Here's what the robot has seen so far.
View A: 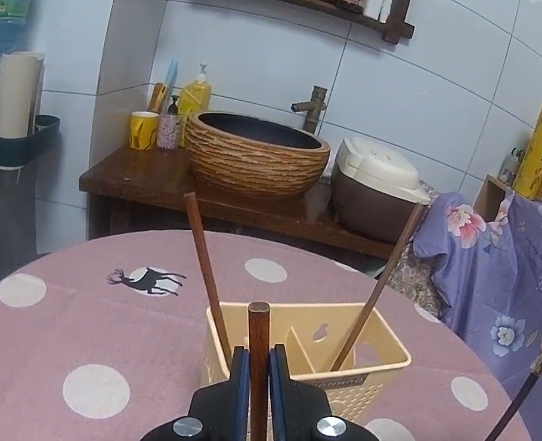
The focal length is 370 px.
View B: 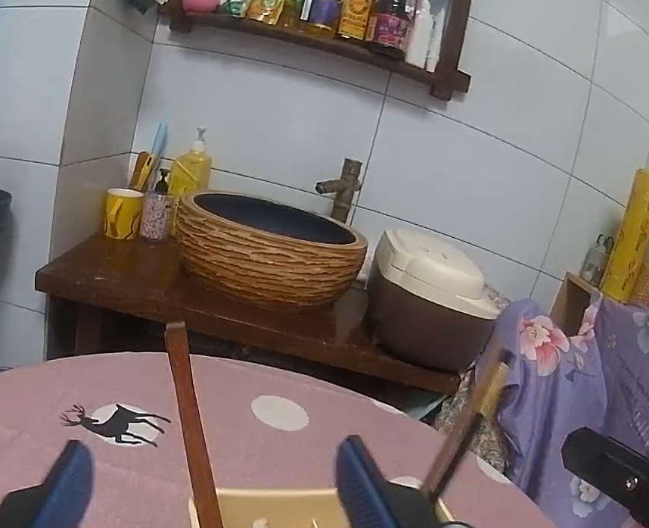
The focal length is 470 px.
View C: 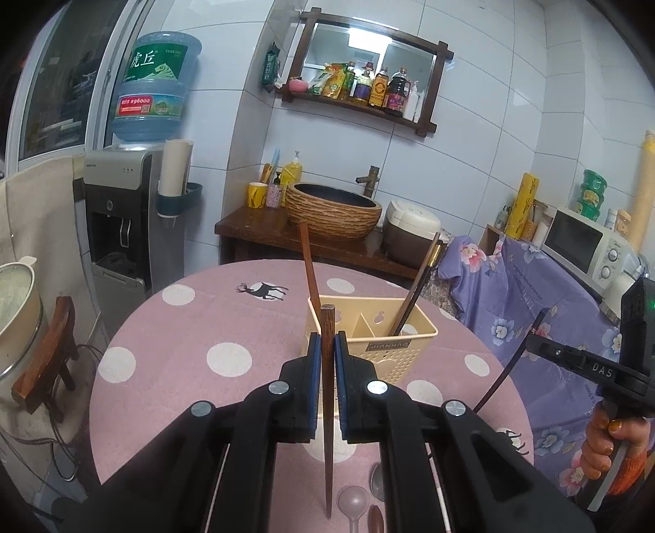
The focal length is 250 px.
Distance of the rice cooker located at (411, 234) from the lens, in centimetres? 77.6 centimeters
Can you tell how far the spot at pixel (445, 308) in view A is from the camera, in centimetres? 82.5 centimeters
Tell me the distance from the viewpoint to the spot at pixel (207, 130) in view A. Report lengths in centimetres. 80.9 centimeters
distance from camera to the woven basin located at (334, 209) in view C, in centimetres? 80.4 centimeters
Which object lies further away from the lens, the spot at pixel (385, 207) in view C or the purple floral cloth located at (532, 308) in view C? the spot at pixel (385, 207) in view C
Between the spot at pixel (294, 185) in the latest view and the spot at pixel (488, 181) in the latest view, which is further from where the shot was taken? the spot at pixel (488, 181) in the latest view
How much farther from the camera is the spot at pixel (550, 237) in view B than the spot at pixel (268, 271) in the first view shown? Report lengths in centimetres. 66.3 centimeters
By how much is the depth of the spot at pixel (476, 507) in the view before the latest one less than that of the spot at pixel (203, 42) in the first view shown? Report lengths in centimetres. 60.4 centimeters
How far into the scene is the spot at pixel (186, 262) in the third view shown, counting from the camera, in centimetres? 94.8 centimeters
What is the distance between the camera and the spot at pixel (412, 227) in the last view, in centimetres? 77.1 centimeters
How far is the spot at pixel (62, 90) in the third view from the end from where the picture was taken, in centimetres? 74.2 centimeters
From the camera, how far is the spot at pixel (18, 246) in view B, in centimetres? 74.3 centimeters
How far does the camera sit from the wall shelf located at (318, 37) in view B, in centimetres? 98.2 centimeters
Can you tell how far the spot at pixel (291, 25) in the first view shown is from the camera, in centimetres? 106.0 centimeters
